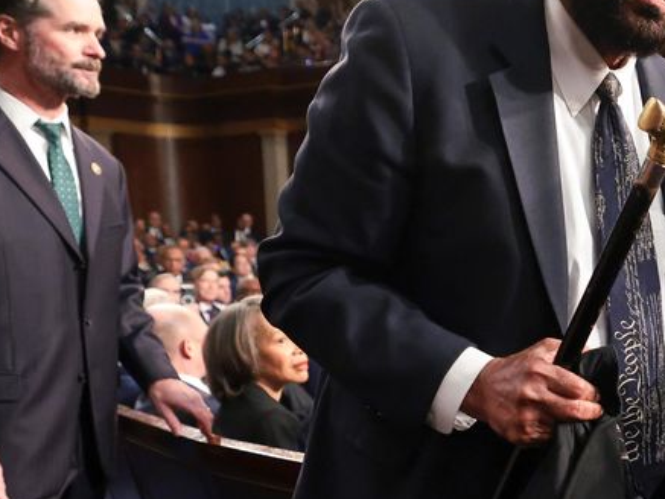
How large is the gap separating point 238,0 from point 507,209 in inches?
798

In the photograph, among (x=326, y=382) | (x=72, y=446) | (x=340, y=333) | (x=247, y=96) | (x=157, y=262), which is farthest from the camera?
(x=247, y=96)

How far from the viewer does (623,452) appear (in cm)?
108

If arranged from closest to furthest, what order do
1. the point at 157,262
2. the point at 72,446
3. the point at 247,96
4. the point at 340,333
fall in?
the point at 340,333 < the point at 72,446 < the point at 157,262 < the point at 247,96

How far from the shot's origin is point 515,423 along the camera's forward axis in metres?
0.95

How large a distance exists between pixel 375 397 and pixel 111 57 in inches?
603

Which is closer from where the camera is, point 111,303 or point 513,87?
point 513,87

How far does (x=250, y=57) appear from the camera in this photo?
16.5 meters

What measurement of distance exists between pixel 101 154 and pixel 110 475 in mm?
754

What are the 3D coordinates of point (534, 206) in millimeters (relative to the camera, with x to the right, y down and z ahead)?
(257, -55, 1086)

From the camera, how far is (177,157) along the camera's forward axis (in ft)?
54.4

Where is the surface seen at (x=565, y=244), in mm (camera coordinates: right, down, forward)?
(300, -7, 1098)

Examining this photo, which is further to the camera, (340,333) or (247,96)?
(247,96)

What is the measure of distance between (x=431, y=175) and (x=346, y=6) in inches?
682

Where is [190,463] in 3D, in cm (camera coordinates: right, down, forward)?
(-34, 53, 224)

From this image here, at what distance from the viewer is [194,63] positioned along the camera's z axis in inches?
663

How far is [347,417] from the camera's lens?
1.21 m

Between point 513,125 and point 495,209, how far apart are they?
4.5 inches

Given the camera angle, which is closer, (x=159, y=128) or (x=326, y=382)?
(x=326, y=382)

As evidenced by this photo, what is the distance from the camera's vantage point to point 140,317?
2.27 m

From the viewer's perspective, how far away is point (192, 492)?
7.67ft

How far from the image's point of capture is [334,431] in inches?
48.6

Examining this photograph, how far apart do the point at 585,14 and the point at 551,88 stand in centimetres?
11
